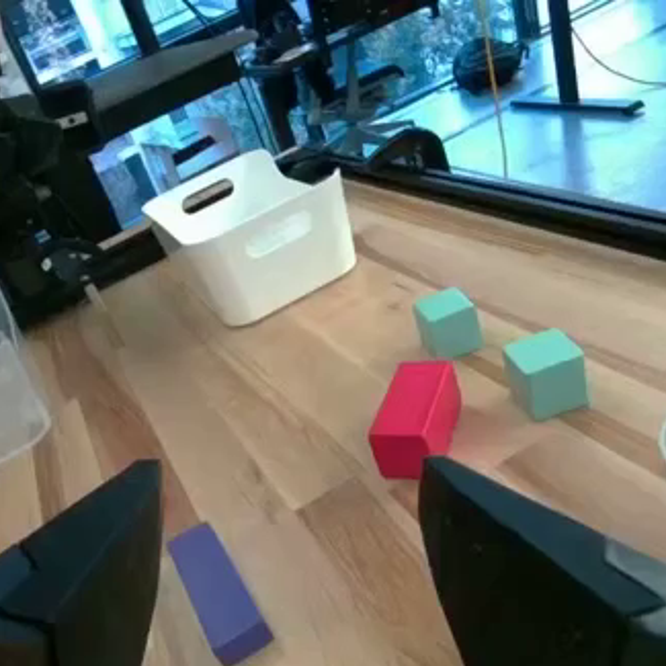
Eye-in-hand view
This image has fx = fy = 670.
Prompt: After rotating the image 360 degrees, is the red block near x=417, y=419 on the right or left of the purple-blue block near x=230, y=617?
Response: Right

Prompt: Suppose the teal block near x=544, y=357 stays put and the red block near x=417, y=419 is blown away from it. Would the red block near x=417, y=419 drift to the right in the photo?
Response: No

Prompt: Which side of the teal block near x=544, y=357, right or left in the camera view, faces away from the purple-blue block near x=230, y=617?
Response: Right

